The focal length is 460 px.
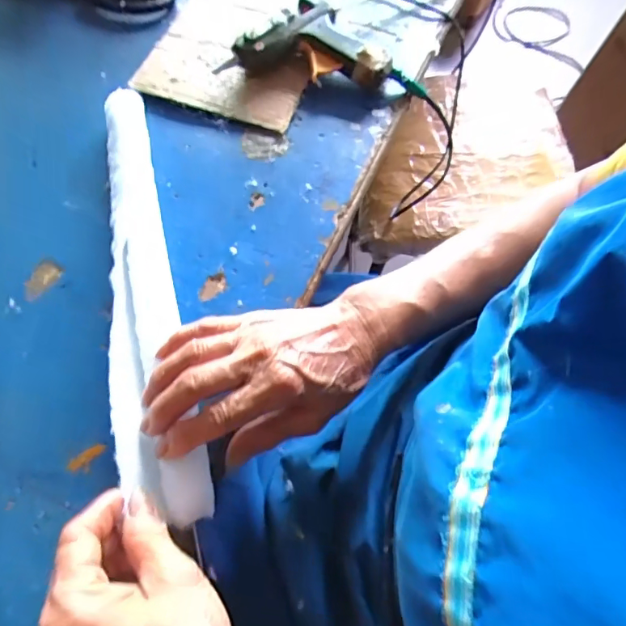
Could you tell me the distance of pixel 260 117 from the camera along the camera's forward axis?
400mm

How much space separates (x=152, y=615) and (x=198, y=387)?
103 millimetres

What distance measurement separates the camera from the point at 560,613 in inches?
5.00

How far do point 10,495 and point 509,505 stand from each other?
263 mm

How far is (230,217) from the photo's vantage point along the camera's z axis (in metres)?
0.36

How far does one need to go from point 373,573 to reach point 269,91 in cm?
38.7

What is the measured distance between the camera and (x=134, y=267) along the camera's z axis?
309mm

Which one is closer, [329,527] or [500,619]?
[500,619]

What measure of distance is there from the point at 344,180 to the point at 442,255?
107mm

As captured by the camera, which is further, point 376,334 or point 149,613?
point 376,334

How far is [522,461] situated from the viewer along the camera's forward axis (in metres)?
0.17

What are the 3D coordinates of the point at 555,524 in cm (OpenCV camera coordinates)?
(7.6, 6.7, 14.5)

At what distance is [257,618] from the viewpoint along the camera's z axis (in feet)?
0.90

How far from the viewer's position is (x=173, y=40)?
44.1cm

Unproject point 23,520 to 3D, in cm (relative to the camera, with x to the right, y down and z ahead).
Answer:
(-16.5, 11.8, 24.7)

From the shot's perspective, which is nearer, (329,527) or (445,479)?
(445,479)

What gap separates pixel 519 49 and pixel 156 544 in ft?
5.67

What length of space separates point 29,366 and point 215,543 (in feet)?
0.56

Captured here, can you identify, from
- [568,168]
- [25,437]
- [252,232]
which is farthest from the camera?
[568,168]

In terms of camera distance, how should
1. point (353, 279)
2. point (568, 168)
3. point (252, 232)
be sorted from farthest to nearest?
point (568, 168) > point (353, 279) > point (252, 232)

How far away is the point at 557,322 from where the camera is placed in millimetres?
186

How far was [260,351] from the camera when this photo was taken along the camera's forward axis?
9.85 inches

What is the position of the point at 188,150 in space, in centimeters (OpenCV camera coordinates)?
(-10.7, -13.8, 38.9)
